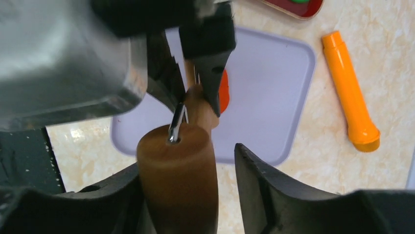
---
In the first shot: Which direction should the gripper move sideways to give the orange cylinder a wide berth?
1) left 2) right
1
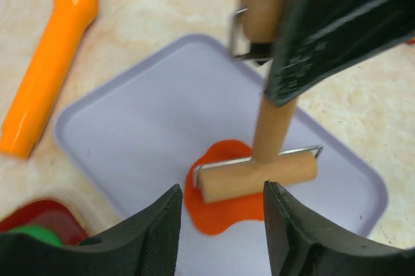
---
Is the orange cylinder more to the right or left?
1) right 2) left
2
